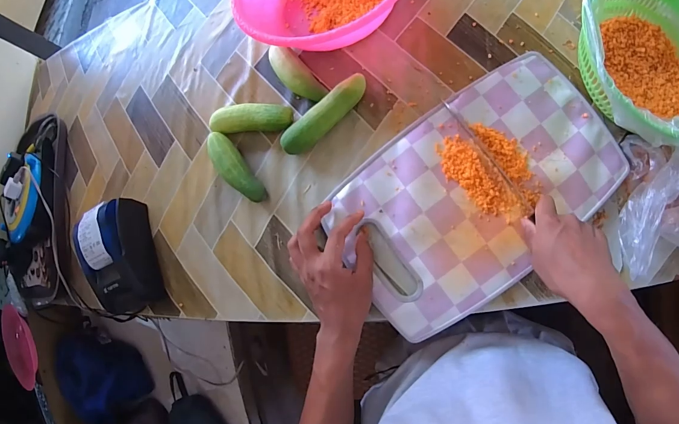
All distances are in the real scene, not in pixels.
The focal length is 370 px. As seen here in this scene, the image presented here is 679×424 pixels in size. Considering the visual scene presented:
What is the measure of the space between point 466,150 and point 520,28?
0.673 ft

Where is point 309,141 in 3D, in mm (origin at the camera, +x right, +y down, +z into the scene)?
(-39, -87, 458)

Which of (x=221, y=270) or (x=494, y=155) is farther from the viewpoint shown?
(x=221, y=270)

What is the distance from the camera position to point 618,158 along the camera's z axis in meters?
0.36

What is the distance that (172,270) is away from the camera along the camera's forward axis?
51.6 centimetres

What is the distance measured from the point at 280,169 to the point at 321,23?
21.5cm

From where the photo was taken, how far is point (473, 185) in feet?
1.33

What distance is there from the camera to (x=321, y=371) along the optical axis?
40.3 centimetres

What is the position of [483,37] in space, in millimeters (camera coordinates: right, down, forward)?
(185, -236, 430)

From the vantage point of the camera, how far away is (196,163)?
0.52 m

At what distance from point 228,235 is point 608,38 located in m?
0.58

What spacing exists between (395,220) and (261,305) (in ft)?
0.69

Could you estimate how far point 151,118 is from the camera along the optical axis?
21.96 inches

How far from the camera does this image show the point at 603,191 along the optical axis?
14.16 inches

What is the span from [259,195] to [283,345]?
52.1 centimetres

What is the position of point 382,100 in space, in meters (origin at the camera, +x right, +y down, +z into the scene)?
(0.052, -0.143, 0.457)

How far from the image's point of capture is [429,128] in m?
0.43

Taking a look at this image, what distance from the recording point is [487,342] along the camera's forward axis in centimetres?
41.9

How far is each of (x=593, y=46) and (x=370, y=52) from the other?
28.6cm
